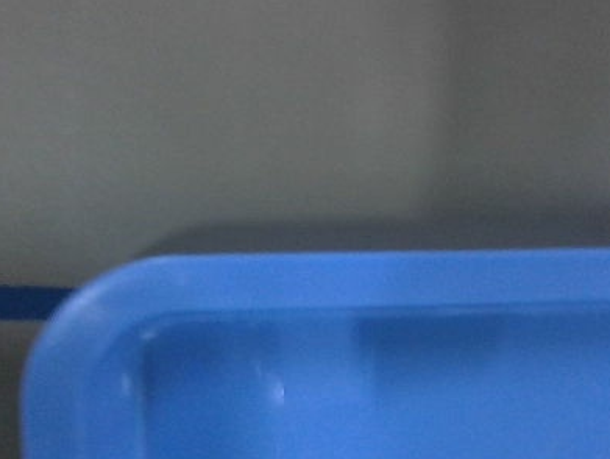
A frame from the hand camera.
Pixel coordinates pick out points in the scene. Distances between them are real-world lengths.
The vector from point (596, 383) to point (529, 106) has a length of nine centimetres.
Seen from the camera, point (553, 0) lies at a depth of twenty centimetres.
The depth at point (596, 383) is twenty-two centimetres.
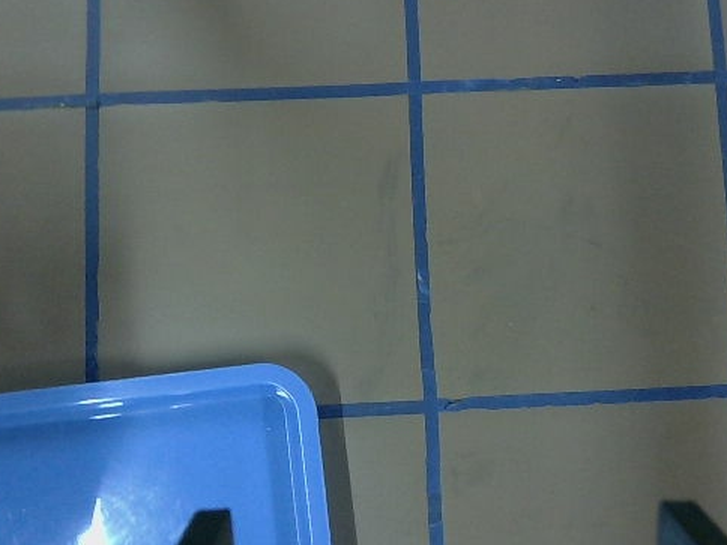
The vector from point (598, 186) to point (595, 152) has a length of three centimetres.
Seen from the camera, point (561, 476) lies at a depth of fifty-one centimetres.
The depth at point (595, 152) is fifty-three centimetres.
